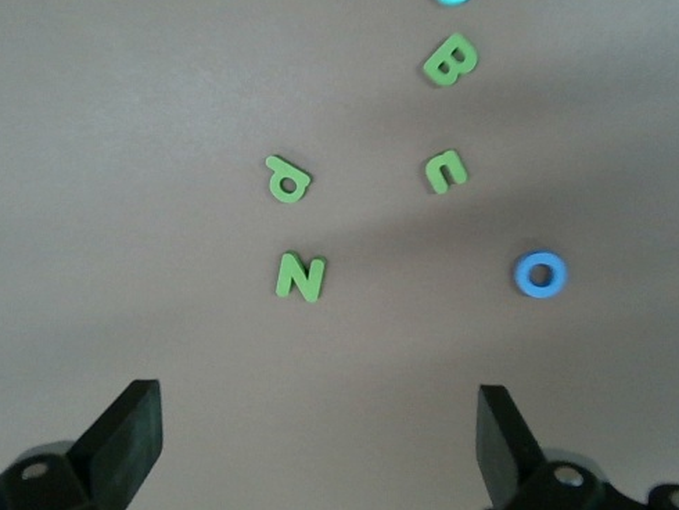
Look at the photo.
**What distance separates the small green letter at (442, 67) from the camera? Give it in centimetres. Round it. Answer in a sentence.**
From the lens, the small green letter at (442, 67) is about 35cm away.

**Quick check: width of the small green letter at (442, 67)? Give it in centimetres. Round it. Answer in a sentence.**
A grasp on the small green letter at (442, 67) requires a jaw opening of about 2cm.

